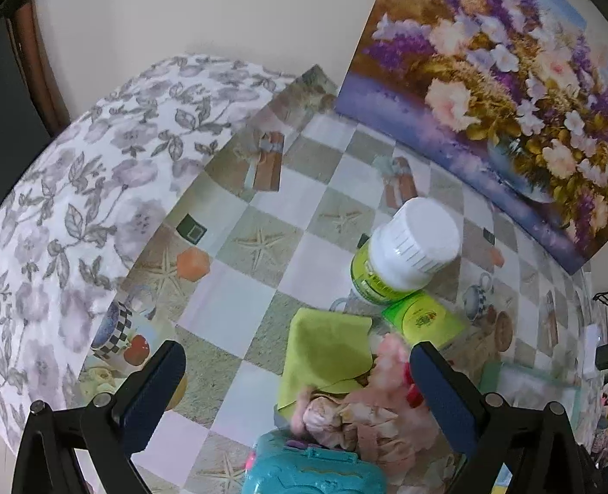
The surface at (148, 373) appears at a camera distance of 3 inches.
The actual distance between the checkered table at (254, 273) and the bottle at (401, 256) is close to 5 inches.
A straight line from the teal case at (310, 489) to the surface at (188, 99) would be 18 inches long.
